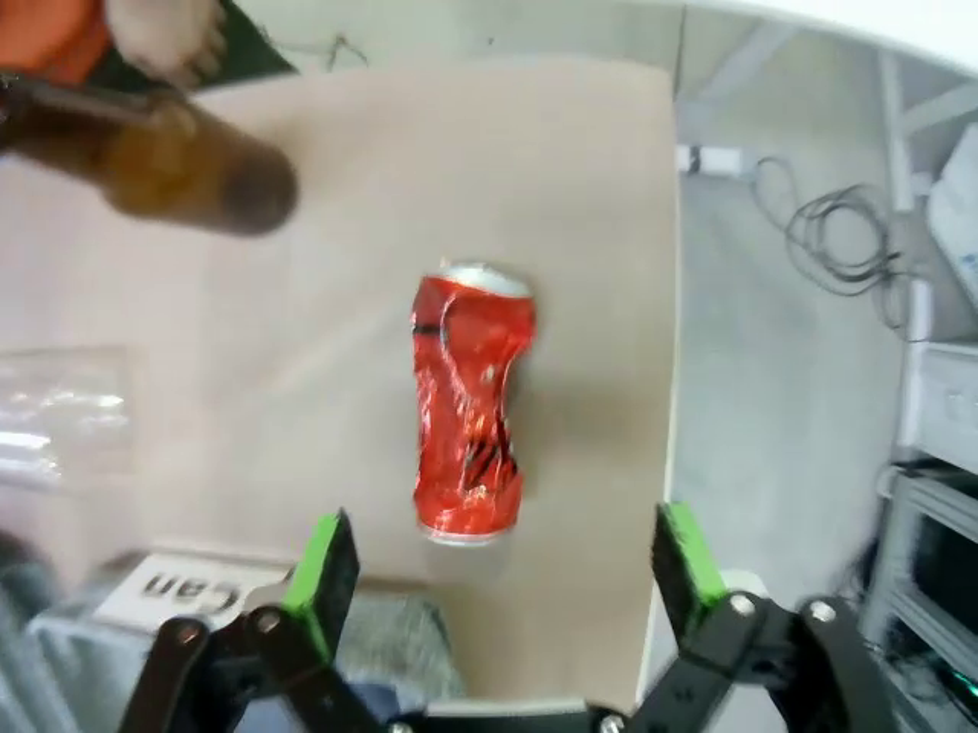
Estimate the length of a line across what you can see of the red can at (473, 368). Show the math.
Actual size: about 13.0 cm
Edge pixels: (473, 264), (473, 542)
Size in pixels = 542 - 264 = 278 px
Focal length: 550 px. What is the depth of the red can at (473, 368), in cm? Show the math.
Distance from the camera = focal length * actual size / size in pixels = 550 * 13.0 / 278 = 25.7 cm
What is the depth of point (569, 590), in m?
0.307
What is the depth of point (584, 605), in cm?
30.8
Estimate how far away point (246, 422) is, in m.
0.304
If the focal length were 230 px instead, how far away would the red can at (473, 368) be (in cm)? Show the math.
Distance from the camera = focal length * actual size / size in pixels = 230 * 13.0 / 278 = 10.8 cm
